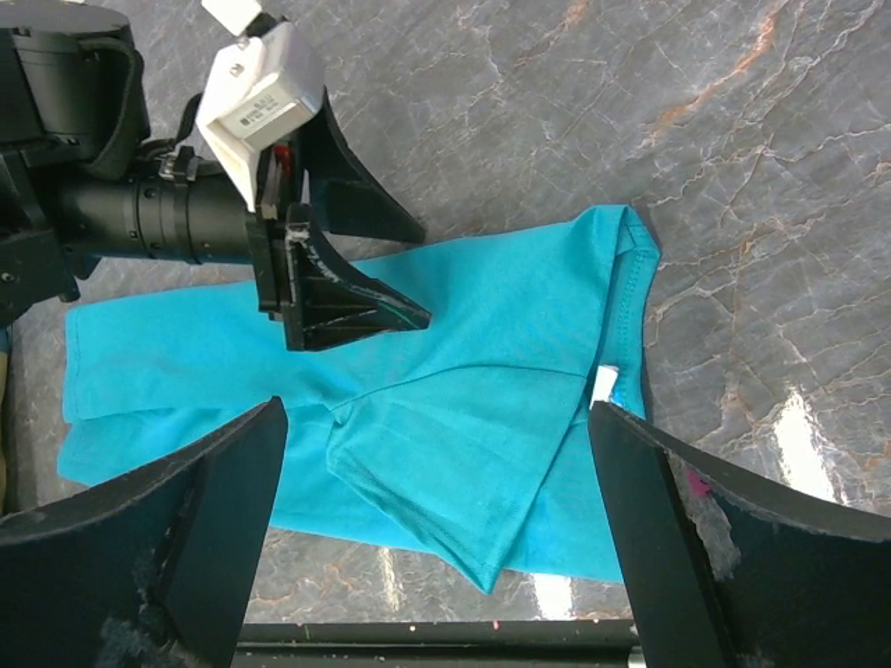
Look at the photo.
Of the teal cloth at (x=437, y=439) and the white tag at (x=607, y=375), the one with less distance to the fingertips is the white tag.
